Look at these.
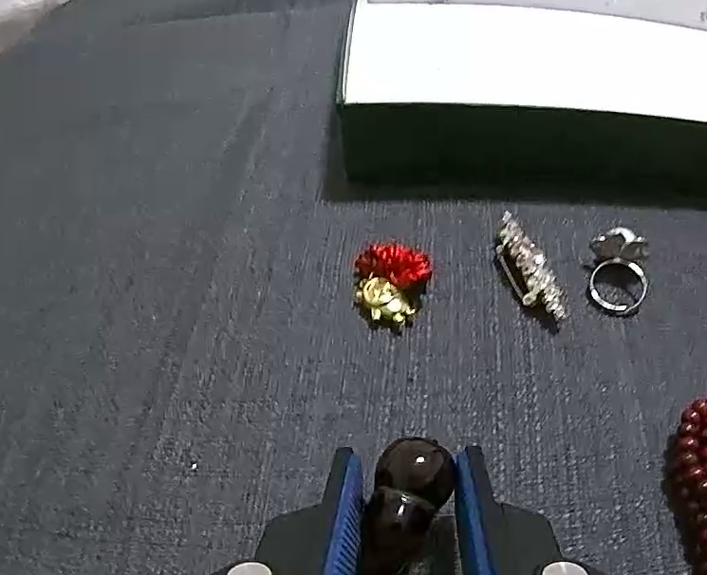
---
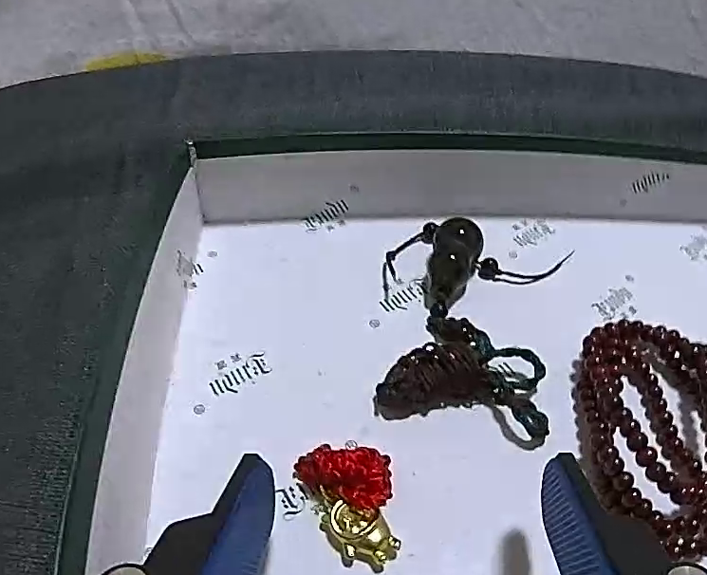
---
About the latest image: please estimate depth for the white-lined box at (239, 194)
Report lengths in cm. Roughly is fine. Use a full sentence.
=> The distance from the camera to the white-lined box at (239, 194) comes out to 21 cm.
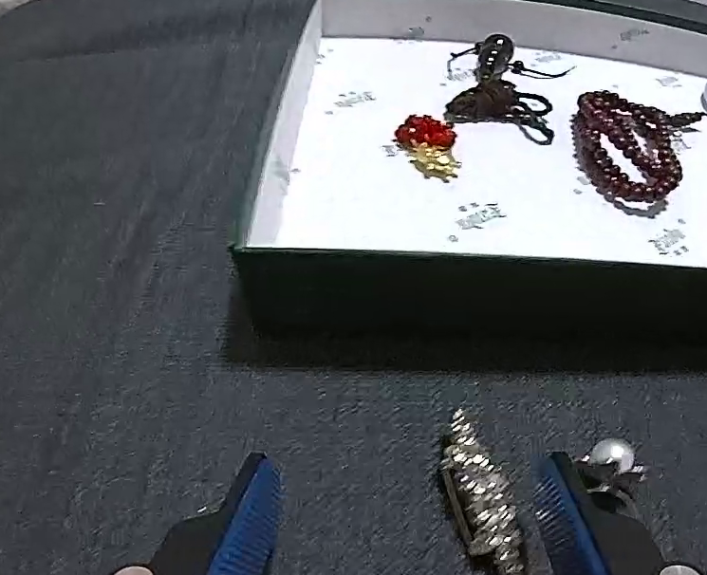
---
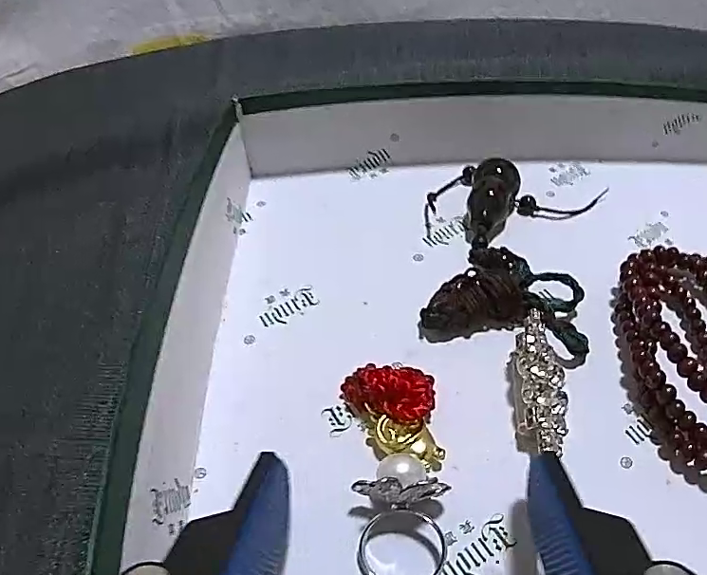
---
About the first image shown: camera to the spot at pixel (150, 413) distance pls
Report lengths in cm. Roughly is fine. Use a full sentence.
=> Seen from the camera, the spot at pixel (150, 413) lies at a depth of 16 cm.
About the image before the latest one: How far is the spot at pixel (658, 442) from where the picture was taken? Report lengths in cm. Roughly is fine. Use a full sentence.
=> Relative to the camera, the spot at pixel (658, 442) sits at a depth of 14 cm.
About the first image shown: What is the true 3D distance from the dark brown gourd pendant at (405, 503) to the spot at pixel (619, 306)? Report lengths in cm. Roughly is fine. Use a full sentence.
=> In the real scene, the dark brown gourd pendant at (405, 503) and the spot at pixel (619, 306) are separated by 10 cm, point to point.
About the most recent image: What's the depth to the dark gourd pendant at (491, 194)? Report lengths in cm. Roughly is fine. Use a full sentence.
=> The z-distance from the camera to the dark gourd pendant at (491, 194) is 18 cm.
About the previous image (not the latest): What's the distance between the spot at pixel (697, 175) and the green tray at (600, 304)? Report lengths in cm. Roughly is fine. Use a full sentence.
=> The 3D distance between the spot at pixel (697, 175) and the green tray at (600, 304) comes to 12 cm.
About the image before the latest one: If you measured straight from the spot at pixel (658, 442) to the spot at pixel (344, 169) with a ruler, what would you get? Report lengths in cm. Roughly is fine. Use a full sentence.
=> A straight line from the spot at pixel (658, 442) to the spot at pixel (344, 169) would be 14 cm long.
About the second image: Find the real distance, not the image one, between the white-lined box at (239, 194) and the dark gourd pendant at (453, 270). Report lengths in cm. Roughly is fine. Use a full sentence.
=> From the white-lined box at (239, 194) to the dark gourd pendant at (453, 270) it is 8 cm.
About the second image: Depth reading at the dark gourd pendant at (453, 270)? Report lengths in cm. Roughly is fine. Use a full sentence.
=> The dark gourd pendant at (453, 270) has a depth from the camera of 18 cm.
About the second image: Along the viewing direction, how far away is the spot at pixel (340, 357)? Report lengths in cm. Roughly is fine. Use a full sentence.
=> The spot at pixel (340, 357) lies at roughly 17 cm from the camera.
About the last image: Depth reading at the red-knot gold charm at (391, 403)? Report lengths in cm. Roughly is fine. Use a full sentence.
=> The distance from the camera to the red-knot gold charm at (391, 403) is 14 cm.
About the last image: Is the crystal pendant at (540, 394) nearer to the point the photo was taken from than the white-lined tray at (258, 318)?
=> Yes.
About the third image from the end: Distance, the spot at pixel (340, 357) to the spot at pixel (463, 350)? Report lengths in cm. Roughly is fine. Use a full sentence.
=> The Euclidean distance from the spot at pixel (340, 357) to the spot at pixel (463, 350) measures 4 cm.
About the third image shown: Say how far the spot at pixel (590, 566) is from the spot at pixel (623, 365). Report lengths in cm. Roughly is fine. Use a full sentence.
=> The real-world distance between the spot at pixel (590, 566) and the spot at pixel (623, 365) is approximately 9 cm.
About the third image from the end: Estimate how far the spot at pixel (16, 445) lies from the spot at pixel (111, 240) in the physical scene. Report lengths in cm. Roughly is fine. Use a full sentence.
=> The distance of the spot at pixel (111, 240) from the spot at pixel (16, 445) is about 9 cm.
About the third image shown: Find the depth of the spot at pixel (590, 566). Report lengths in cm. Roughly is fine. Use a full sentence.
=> From where the picture was taken, the spot at pixel (590, 566) is about 8 cm away.
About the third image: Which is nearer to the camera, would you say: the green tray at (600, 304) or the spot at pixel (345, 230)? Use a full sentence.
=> The green tray at (600, 304) and the spot at pixel (345, 230) differ in depth, and the closer of them is the green tray at (600, 304).
